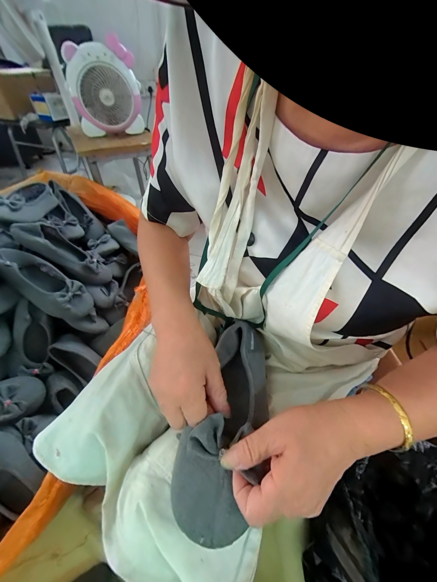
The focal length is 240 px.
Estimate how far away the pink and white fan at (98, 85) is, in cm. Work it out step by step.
Edges: (110, 34), (127, 134)
Physical size parallel to the image plane ~ 37.8 cm
Size in the image = sqrt((127 - 110)**2 + (134 - 34)**2) = 101 px
Distance from the camera = focal length * physical size / size in the image = 240 * 37.8 / 101 = 89.8 cm
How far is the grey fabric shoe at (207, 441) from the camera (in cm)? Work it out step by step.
Edges: (243, 320), (201, 546)
Physical size parallel to the image plane ~ 26.7 cm
Size in the image = sqrt((243 - 201)**2 + (546 - 320)**2) = 230 px
Distance from the camera = focal length * physical size / size in the image = 240 * 26.7 / 230 = 27.9 cm
